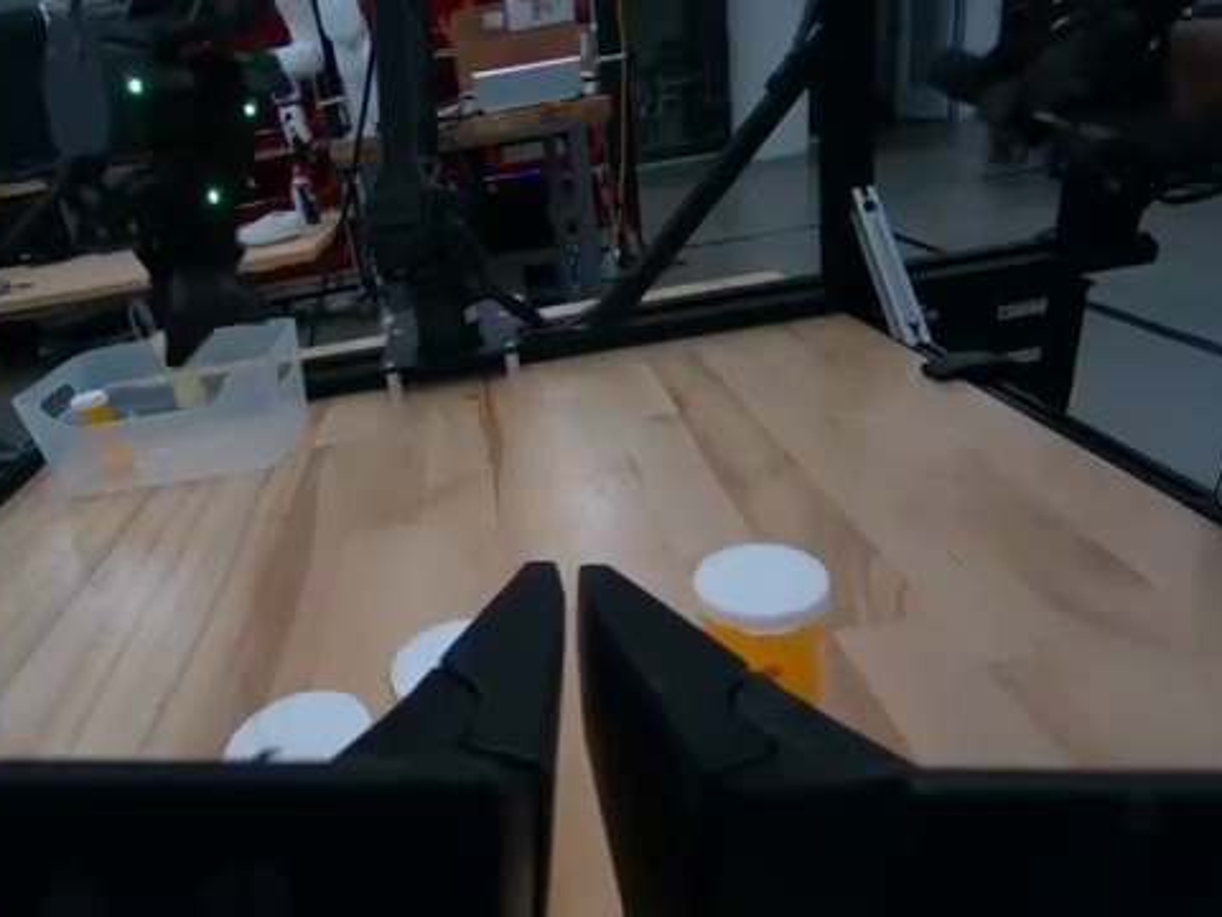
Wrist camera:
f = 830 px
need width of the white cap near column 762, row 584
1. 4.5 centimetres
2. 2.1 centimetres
1
